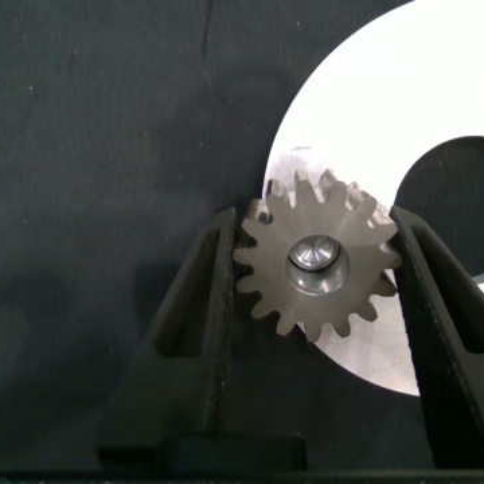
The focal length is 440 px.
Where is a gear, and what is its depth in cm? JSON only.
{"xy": [320, 257], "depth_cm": 11.8}
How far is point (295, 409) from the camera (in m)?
0.169
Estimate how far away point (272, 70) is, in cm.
14.1
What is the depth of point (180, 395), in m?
0.069
